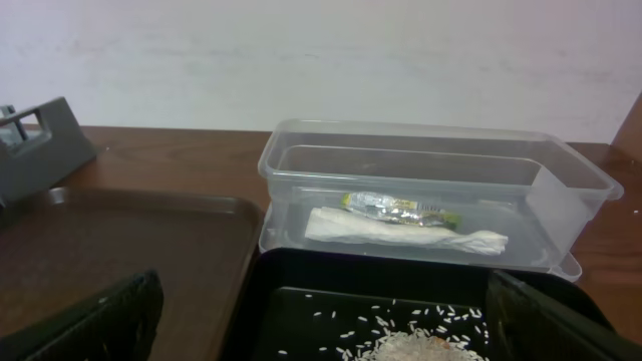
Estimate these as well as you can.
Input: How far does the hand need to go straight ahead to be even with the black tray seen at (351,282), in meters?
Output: 0.158m.
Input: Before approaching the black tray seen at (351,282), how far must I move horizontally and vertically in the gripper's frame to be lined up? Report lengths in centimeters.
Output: Right 2.9cm / down 13.6cm.
